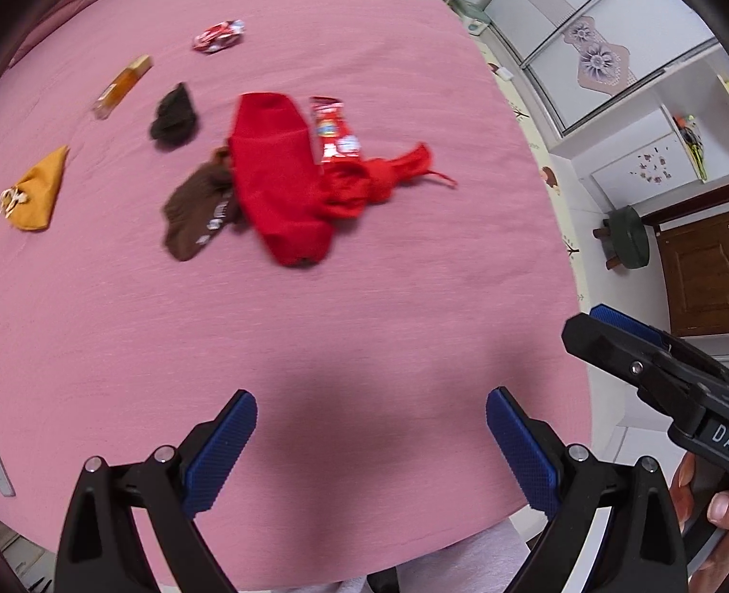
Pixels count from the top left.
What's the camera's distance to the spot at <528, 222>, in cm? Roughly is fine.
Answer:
Approx. 36 cm.
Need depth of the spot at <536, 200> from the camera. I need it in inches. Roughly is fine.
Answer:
Approx. 15 in.
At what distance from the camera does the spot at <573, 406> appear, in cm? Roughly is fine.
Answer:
Approx. 33 cm.
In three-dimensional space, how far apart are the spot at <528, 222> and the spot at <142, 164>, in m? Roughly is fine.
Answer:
Approx. 0.50 m.
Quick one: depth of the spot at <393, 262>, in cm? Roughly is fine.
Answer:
Approx. 29 cm.
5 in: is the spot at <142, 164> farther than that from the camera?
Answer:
Yes.
